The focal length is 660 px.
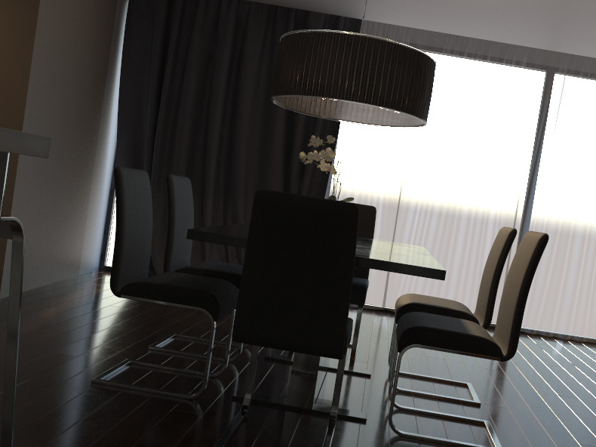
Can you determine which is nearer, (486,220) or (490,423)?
(490,423)

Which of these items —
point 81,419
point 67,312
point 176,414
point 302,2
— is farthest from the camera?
point 302,2

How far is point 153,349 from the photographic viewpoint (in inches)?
146

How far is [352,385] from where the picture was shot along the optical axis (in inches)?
139

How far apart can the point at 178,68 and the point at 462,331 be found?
4034 mm

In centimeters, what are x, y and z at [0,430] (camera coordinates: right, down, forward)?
(-102, 72, 238)

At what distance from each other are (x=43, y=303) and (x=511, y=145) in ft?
13.6

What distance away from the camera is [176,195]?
3733mm

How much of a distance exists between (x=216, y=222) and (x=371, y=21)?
7.54 feet

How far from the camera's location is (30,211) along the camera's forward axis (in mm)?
4687

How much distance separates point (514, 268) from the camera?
300 cm

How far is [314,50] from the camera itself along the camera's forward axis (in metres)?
3.04

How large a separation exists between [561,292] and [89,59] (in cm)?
458

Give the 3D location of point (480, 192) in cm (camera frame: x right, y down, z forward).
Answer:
(170, -29, 606)

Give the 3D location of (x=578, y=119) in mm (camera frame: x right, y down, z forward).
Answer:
(2577, -955, 5929)

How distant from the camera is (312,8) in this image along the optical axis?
5.51m

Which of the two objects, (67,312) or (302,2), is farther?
(302,2)

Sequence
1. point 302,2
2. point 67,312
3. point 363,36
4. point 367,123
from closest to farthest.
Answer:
point 363,36 < point 367,123 < point 67,312 < point 302,2

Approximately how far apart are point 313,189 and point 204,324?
1.91 meters

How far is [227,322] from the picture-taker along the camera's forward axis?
4.70 metres

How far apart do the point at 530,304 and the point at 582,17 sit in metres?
2.70

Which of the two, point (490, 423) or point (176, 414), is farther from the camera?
point (490, 423)

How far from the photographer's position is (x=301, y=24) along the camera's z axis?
5.92 metres
